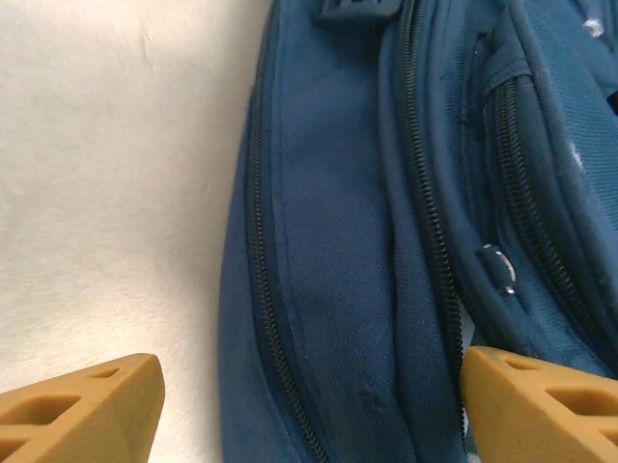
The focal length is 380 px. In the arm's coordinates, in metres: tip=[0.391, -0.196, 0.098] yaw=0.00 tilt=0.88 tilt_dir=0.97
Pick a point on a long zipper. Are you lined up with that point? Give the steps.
Long zipper: at (266, 289)
Spot straight below the gripper: (275, 364)
Offset right in the picture ~ -0.003 m
Offset up in the picture ~ 0.021 m
Picture right, in the arm's axes = (cos(yaw), sin(yaw)) = (cos(0.00), sin(0.00)) = (1.000, 0.000)
Picture up, in the arm's axes = (-sin(yaw), cos(yaw)) = (0.000, 1.000)
Move = offset right * picture right + offset up * picture up = -0.003 * (1.000, 0.000) + 0.021 * (0.000, 1.000) = (-0.003, 0.021) m
Goal = tip + move = (0.391, -0.196) + (-0.003, 0.021) = (0.388, -0.175) m
Length of the move = sqrt((-0.003)**2 + 0.021**2) = 0.021 m
Lined up (within 0.02 m)? 0.021 >= 0.02, so no
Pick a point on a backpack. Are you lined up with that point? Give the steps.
Backpack: at (338, 241)
Spot straight below the gripper: (275, 364)
Offset right in the picture ~ 0.012 m
Offset up in the picture ~ 0.034 m
Picture right, in the arm's axes = (cos(yaw), sin(yaw)) = (cos(0.00), sin(0.00)) = (1.000, 0.000)
Picture up, in the arm's axes = (-sin(yaw), cos(yaw)) = (0.000, 1.000)
Move = offset right * picture right + offset up * picture up = 0.012 * (1.000, 0.000) + 0.034 * (0.000, 1.000) = (0.012, 0.034) m
Goal = tip + move = (0.391, -0.196) + (0.012, 0.034) = (0.403, -0.162) m
Length of the move = sqrt(0.012**2 + 0.034**2) = 0.036 m
Lined up (within 0.02 m)? 0.036 >= 0.02, so no
